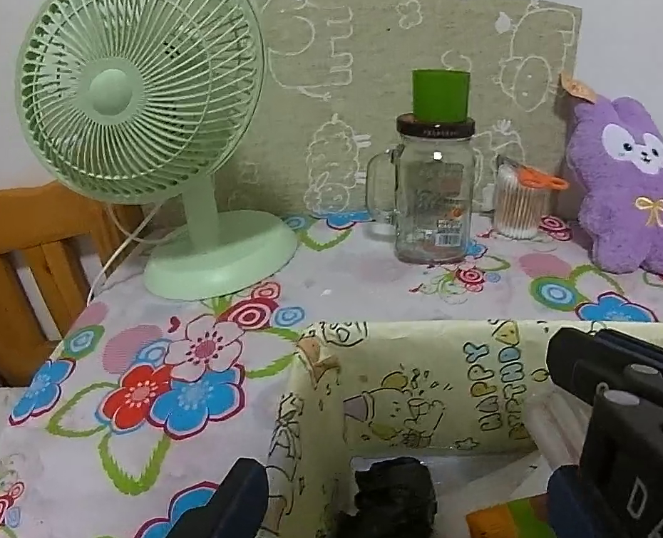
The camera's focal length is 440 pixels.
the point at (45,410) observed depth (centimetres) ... 29
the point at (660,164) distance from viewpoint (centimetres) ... 37
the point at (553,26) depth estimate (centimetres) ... 41
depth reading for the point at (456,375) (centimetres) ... 18
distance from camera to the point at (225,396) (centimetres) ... 29
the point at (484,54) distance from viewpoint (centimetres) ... 44
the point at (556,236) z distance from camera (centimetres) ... 46
